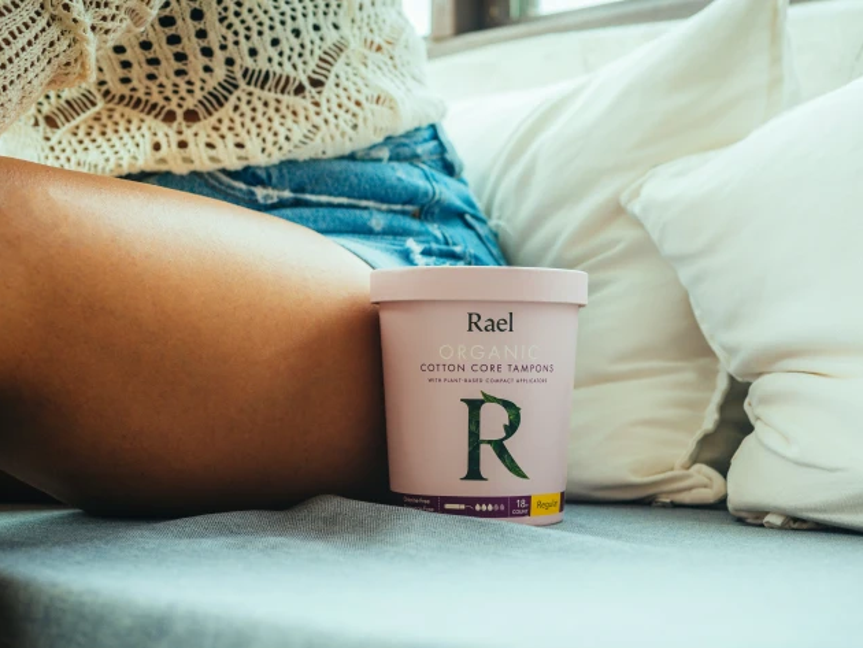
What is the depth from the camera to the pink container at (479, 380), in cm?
67.7
